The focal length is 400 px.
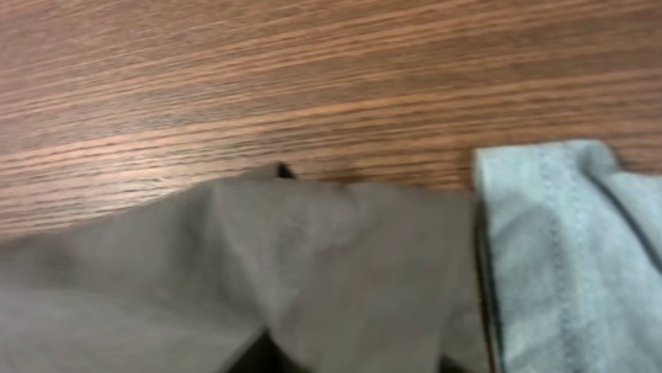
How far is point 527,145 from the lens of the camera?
0.331 feet

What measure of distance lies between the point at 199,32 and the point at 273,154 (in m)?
0.049

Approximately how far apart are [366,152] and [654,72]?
0.074 metres

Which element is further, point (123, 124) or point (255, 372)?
point (123, 124)

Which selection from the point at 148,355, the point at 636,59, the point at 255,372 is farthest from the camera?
the point at 148,355

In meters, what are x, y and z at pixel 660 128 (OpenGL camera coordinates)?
(0.080, 0.014, -0.095)

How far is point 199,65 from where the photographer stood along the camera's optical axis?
131 mm

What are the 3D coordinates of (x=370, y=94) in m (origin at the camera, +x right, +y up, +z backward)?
(0.012, 0.026, -0.115)

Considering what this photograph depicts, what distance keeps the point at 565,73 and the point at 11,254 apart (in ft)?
0.607

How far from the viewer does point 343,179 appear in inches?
4.53

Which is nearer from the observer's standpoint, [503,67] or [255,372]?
[255,372]

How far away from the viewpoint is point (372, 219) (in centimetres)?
10.6

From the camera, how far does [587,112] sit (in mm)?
100

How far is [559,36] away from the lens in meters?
0.103

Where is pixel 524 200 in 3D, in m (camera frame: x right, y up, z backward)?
(0.049, -0.003, -0.099)

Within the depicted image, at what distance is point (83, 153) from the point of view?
0.459 feet

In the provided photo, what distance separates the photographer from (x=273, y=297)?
0.357ft

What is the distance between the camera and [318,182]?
115 millimetres

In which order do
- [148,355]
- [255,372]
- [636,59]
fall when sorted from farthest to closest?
[148,355]
[636,59]
[255,372]

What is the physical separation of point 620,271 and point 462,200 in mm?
40

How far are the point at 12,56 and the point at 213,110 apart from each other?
0.089 m

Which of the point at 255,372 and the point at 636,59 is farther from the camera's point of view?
the point at 636,59
